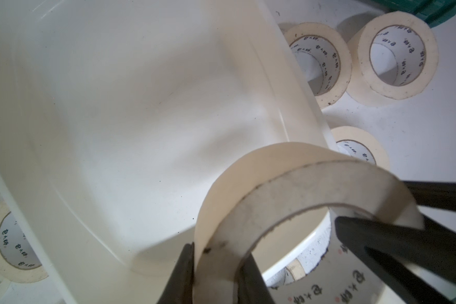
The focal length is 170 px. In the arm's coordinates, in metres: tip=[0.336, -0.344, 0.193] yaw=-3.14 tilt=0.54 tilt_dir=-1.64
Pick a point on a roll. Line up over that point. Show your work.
Roll: at (397, 33)
Where the gripper would land: (216, 252)
Gap right in the picture ≈ 0.271 m
Gap up in the picture ≈ 0.224 m
Picture right, in the arm's axes = (cos(yaw), sin(yaw)) = (cos(-3.14), sin(-3.14)) = (-1.000, -0.002)
Picture up, in the arm's axes = (-sin(yaw), cos(yaw)) = (0.002, -1.000)
Move = gap right * picture right + gap up * picture up = 0.271 * (-1.000, -0.002) + 0.224 * (0.002, -1.000) = (-0.271, -0.225) m
New position = tip + move = (0.336, -0.344) + (-0.271, -0.225) = (0.065, -0.569) m
Distance to move = sqrt((-0.271)^2 + (-0.225)^2) = 0.352 m
Lined up before moving (within 0.02 m)? 0.352 >= 0.02, so no
